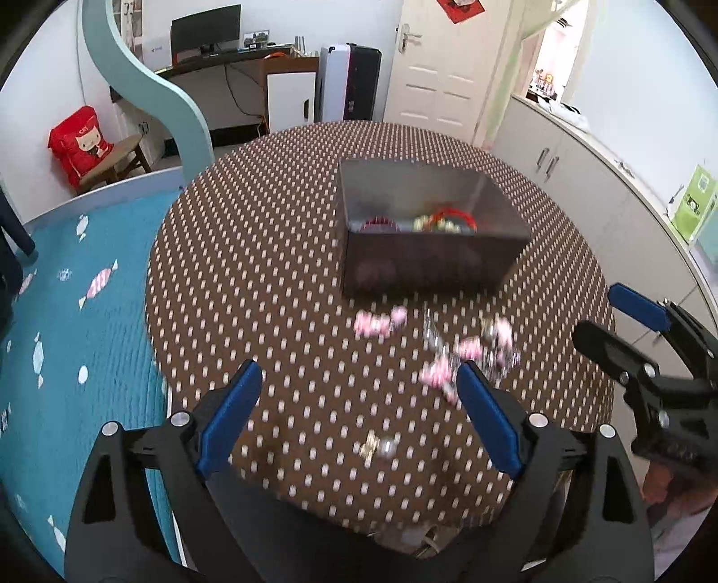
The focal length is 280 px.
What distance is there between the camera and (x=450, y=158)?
1.298 feet

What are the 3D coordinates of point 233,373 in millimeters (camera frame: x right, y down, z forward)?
(-85, 57, 164)

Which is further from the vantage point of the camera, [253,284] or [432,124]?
[432,124]

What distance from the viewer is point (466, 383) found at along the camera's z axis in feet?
0.338

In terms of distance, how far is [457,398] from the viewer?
171mm

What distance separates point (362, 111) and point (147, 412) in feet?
6.056

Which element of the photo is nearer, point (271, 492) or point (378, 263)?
point (271, 492)

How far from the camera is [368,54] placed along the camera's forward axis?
3.898 feet

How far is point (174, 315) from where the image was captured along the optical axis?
18.2 cm

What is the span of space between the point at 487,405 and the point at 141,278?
2.374 feet

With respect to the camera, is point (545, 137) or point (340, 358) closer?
point (340, 358)

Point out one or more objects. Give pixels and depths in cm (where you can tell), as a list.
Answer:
- teal cover [67, 314]
- red cord [448, 217]
- grey metal tin [430, 265]: 19.3 cm
- brown dotted round table [269, 269]: 22.0 cm
- dark red bead bracelet [382, 222]

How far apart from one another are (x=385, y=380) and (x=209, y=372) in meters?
0.120

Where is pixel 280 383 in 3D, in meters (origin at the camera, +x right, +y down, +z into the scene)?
(-0.051, 0.061, 0.166)

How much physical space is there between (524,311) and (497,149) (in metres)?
1.321

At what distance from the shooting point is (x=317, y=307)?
205 mm

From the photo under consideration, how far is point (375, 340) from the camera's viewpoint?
7.57 inches

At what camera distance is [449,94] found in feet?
5.705
